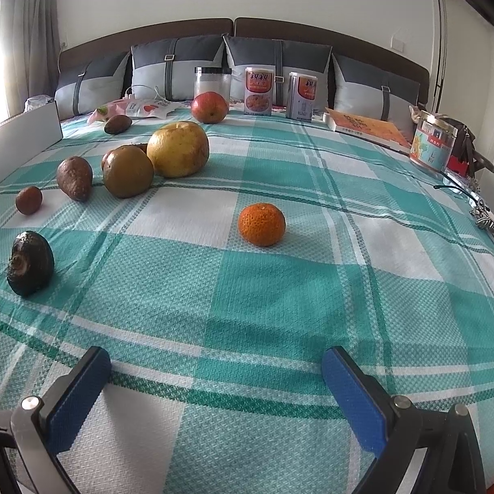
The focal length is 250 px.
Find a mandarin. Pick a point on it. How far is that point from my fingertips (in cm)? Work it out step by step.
Where the fingertips would meet: pixel (216, 346), depth ≈ 12.9 cm
Mandarin: pixel (261, 222), depth ≈ 15.1 cm
Ahead = object depth - fingertip depth = 15.1 - 12.9 = 2.2 cm
Right of the fingertips ≈ 2.8 cm
Down from the fingertips ≈ -7.1 cm
Total distance = √(ahead² + right² + down²) = √(2.2² + 2.8² + (-7.1)²) = 7.9 cm
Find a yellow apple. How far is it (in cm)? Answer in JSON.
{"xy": [178, 149], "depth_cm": 20.8}
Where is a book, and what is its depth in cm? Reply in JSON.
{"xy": [383, 132], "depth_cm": 41.2}
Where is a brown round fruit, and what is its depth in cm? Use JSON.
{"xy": [29, 198], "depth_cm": 19.7}
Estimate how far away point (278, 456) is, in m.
0.079
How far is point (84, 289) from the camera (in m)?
0.136
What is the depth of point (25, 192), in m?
0.195
